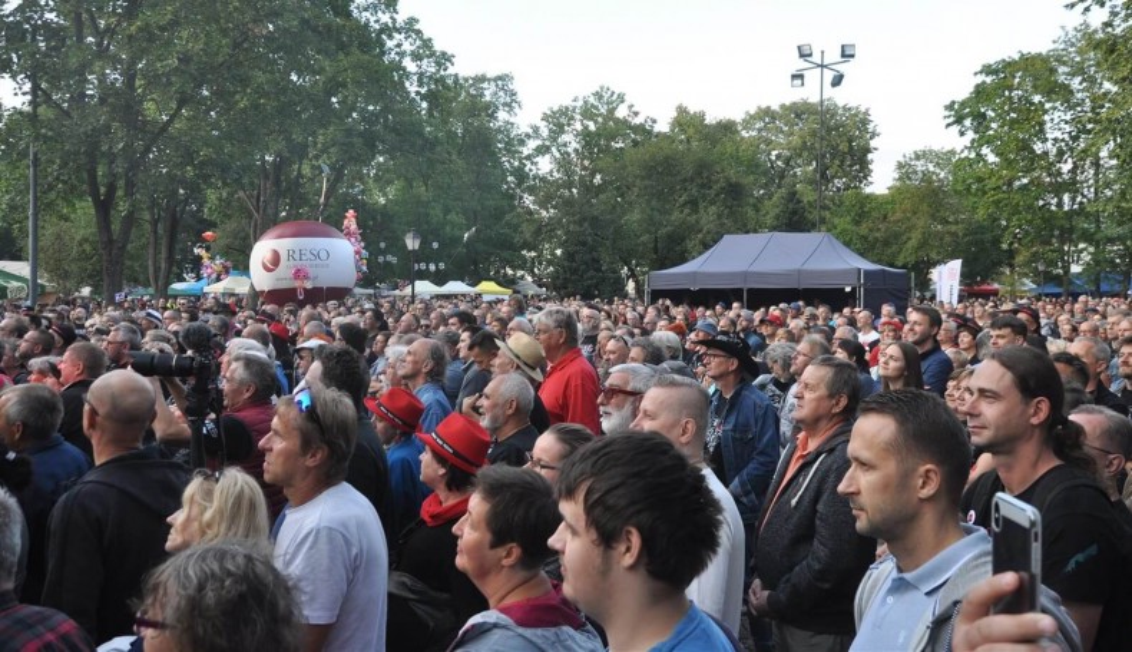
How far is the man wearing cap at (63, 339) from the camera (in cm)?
1007.8
